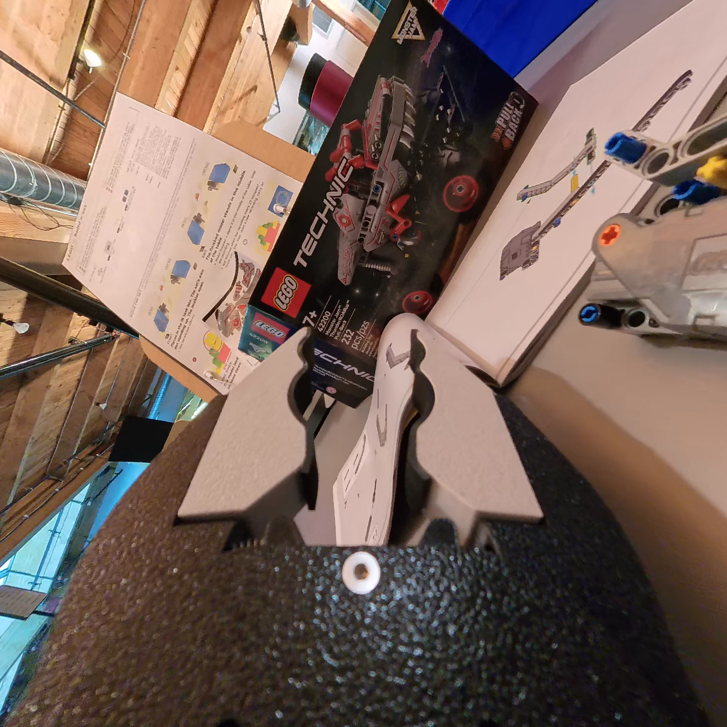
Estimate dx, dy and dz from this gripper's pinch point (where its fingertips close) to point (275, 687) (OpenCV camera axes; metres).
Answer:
(-0.011, 0.056, -0.114)

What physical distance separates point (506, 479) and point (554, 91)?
32.3 cm

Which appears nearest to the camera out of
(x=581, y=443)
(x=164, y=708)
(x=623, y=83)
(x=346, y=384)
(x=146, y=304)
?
(x=164, y=708)

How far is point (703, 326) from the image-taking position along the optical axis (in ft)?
0.233

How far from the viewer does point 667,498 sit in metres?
0.080

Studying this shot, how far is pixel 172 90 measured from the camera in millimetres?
4029

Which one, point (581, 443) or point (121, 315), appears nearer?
point (581, 443)

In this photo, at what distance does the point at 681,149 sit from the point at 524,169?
0.597 feet

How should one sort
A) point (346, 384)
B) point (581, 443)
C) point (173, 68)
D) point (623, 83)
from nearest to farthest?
point (581, 443) → point (623, 83) → point (346, 384) → point (173, 68)

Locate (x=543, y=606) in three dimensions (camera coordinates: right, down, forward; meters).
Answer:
(0.027, 0.037, 0.046)

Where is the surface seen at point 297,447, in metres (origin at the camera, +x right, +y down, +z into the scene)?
(-0.017, 0.021, 0.077)

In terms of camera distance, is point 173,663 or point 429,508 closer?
point 173,663

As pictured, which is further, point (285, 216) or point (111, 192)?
point (111, 192)

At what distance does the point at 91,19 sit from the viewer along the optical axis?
2702 millimetres

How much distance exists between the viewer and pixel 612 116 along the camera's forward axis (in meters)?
0.163

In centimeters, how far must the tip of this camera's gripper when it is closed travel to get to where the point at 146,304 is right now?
42.5

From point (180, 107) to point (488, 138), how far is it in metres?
5.989

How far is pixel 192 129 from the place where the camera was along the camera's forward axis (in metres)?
0.392

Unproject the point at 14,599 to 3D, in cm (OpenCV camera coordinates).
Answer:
(-259.0, 175.1, 226.2)

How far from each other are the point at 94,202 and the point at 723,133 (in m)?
0.680

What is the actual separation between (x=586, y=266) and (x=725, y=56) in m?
0.089

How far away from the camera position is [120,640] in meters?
0.044

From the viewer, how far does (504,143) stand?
258 millimetres

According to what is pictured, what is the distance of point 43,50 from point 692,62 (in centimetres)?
381.1

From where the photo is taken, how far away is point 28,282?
0.679 metres

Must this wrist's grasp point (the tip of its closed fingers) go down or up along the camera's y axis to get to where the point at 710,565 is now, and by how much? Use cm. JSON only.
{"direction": "down", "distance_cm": 6.0}

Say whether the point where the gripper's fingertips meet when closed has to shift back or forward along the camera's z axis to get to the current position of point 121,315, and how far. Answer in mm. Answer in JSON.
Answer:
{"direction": "forward", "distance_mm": 301}
